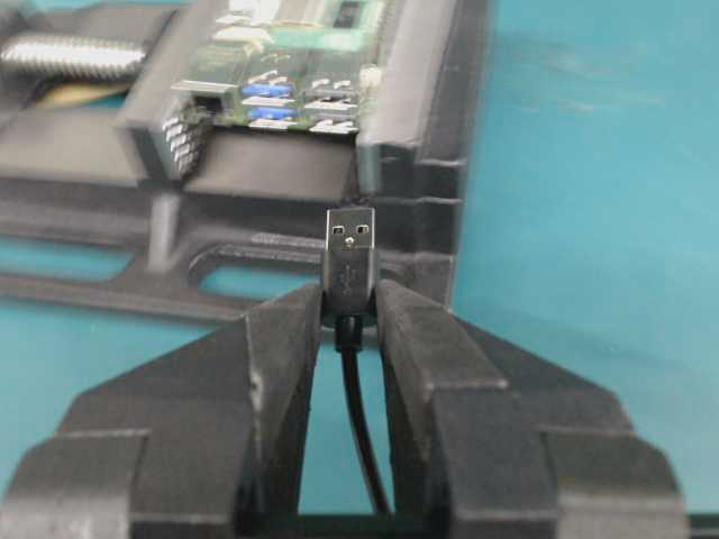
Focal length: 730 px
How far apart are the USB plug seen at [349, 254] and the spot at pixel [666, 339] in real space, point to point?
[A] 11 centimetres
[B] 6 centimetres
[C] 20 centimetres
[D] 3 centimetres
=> [A]
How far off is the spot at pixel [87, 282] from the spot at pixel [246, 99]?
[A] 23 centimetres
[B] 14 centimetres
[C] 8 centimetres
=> [C]
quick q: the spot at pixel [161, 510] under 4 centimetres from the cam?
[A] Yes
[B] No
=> [B]
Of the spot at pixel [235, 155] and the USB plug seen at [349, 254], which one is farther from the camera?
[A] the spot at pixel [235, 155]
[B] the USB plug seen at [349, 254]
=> [A]
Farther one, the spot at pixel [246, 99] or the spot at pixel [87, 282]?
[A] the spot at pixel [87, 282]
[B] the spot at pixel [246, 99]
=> [A]
